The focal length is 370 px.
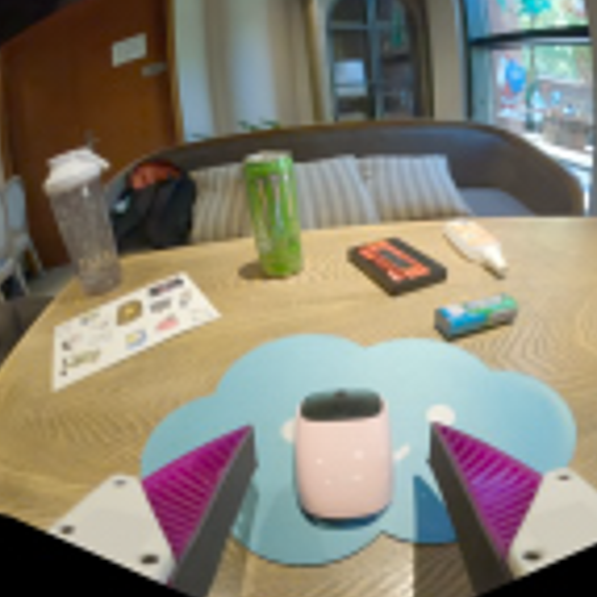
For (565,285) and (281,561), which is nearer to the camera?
(281,561)

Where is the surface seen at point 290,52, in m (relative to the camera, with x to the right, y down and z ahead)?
(-0.110, -1.863, 2.317)

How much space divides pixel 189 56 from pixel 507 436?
9.976 ft

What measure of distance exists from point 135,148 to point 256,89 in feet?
3.63

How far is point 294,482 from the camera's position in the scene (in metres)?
0.22

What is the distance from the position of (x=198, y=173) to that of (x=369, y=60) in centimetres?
165.3

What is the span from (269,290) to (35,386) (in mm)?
314

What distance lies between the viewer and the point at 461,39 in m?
1.77

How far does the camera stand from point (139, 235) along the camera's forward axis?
47.06 inches

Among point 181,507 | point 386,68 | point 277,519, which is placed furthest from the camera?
point 386,68

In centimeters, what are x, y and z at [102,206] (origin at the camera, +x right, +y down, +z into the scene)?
(-28.6, -12.9, 45.9)

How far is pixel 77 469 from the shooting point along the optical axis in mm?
230

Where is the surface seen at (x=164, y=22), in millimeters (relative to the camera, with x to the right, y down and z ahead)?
(-1174, -2228, 2182)

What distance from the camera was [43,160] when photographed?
8.164 feet

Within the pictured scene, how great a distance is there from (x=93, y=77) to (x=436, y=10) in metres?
2.75

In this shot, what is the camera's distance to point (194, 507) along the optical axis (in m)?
0.09

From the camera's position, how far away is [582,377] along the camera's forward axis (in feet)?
0.79

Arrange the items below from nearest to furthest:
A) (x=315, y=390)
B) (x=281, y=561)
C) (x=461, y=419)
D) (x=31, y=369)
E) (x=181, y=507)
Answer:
(x=181, y=507), (x=281, y=561), (x=461, y=419), (x=315, y=390), (x=31, y=369)

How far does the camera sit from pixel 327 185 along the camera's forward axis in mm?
1214

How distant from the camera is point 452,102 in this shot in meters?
2.08

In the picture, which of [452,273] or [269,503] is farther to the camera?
[452,273]

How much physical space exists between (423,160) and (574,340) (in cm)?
116.0

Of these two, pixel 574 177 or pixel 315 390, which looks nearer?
pixel 315 390
